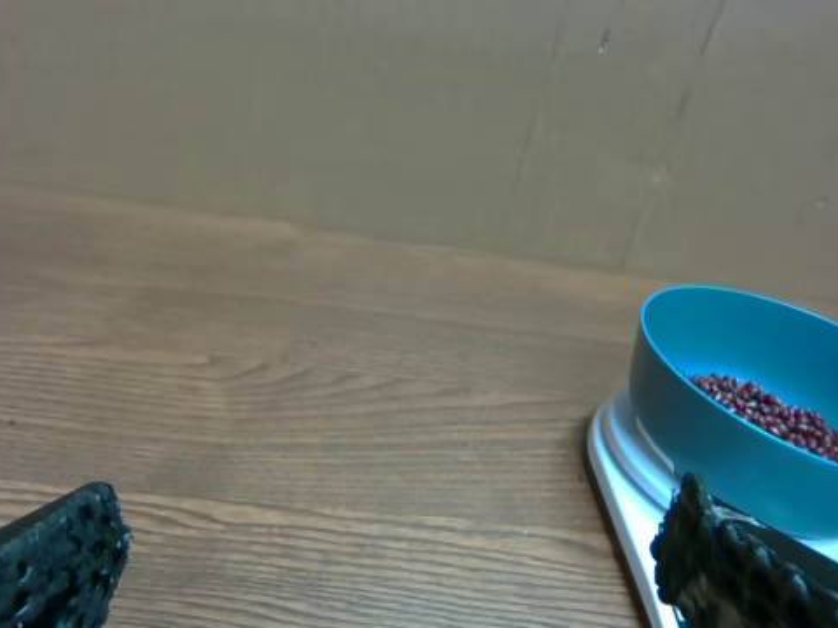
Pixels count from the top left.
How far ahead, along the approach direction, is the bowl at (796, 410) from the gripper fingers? 22 centimetres
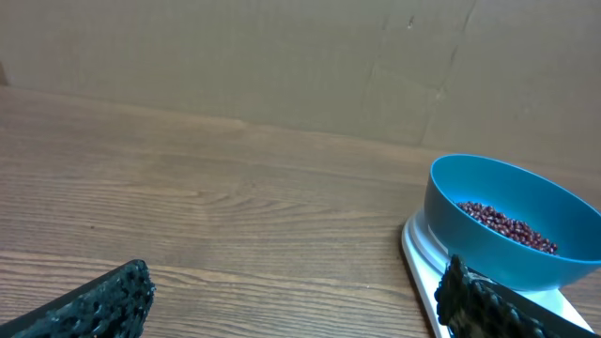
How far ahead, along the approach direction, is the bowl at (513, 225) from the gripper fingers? 21 centimetres
